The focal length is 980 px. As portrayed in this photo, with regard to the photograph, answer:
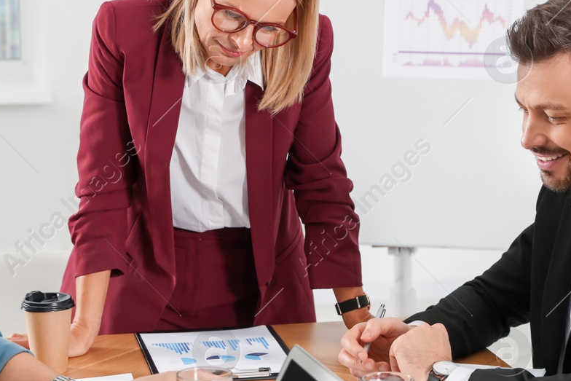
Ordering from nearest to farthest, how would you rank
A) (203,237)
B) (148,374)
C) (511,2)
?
(148,374) → (203,237) → (511,2)

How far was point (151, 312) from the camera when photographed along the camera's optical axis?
2119mm

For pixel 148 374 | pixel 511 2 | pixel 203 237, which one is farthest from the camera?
pixel 511 2

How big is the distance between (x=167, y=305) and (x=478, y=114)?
141cm

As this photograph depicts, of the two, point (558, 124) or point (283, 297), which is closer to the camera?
point (558, 124)

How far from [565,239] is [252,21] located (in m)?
0.76

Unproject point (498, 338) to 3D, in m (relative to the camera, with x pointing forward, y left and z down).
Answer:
(2.03, -0.45, 0.31)

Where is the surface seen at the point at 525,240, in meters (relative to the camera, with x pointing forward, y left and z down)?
(2.11, -0.53, 0.11)

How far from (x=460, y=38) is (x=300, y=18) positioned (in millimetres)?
1153

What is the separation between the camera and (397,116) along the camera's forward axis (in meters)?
3.15

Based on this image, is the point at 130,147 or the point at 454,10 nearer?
the point at 130,147

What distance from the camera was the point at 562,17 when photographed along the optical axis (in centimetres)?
180

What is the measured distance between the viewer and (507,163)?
319 centimetres

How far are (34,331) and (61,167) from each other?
2197mm

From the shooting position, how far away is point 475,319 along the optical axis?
6.57ft

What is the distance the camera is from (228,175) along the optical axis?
7.07ft

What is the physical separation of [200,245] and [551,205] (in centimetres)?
76

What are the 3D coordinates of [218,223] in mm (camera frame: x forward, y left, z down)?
(2172, 146, 73)

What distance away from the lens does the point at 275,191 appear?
85.6 inches

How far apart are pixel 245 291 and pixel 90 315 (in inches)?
13.9

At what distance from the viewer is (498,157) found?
10.4 feet

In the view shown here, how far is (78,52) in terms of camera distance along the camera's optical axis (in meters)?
3.87

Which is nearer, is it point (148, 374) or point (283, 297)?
point (148, 374)
